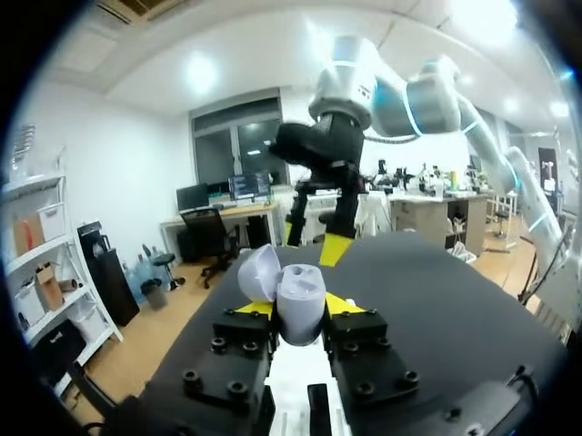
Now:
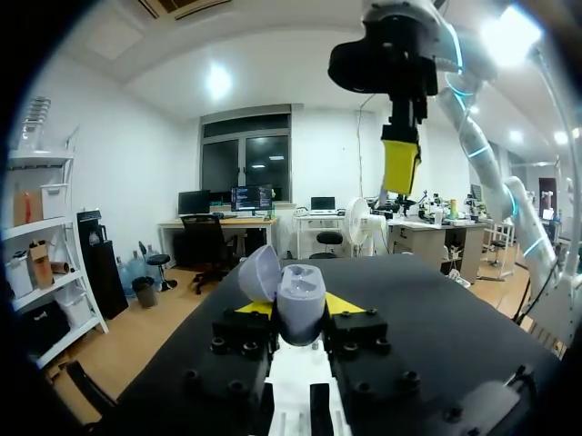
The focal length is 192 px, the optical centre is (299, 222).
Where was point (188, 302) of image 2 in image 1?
[197, 298]
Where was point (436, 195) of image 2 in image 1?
[435, 167]
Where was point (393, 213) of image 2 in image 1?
[393, 188]
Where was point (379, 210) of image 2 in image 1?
[379, 185]
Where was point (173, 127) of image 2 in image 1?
[162, 126]
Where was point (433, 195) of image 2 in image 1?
[432, 167]
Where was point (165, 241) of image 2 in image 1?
[169, 239]
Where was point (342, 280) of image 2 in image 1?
[346, 264]
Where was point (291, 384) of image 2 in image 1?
[291, 383]
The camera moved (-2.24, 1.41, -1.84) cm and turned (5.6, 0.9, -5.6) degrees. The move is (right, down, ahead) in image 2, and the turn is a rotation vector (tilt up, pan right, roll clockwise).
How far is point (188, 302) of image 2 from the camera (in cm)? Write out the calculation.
Same point in image 1: (197, 298)
Lens distortion: too large to triangulate
Depth ~ 156.8 cm
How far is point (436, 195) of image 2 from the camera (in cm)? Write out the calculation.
Same point in image 1: (435, 167)
Lens distortion: too large to triangulate
Depth ~ 207.7 cm
